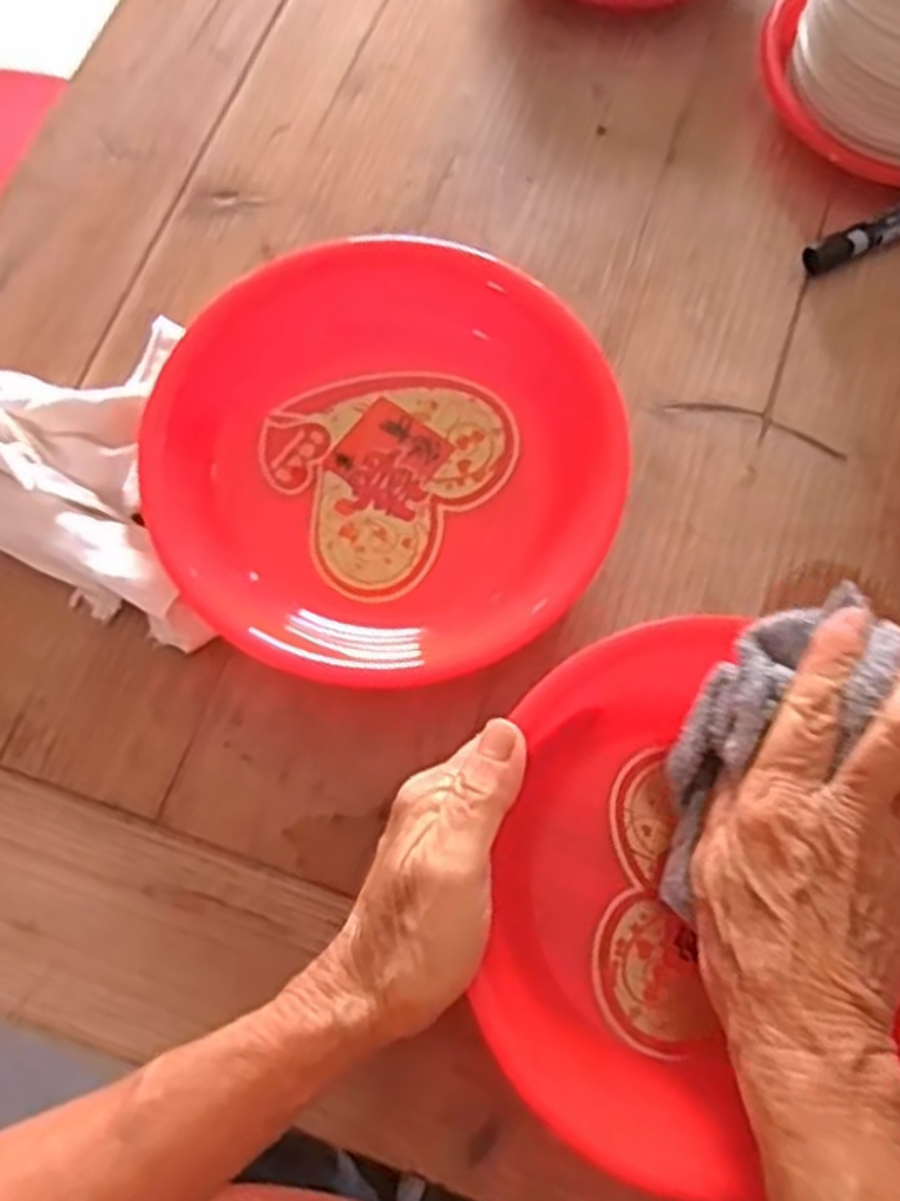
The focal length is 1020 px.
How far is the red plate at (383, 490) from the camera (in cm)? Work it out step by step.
Edges: (139, 462), (631, 462)
True size ≈ 20.6 cm
Size in the image = 631 − 139 = 492 px
Distance = focal length × true size ÷ size in the image = 1020 × 20.6 ÷ 492 = 42.7 cm
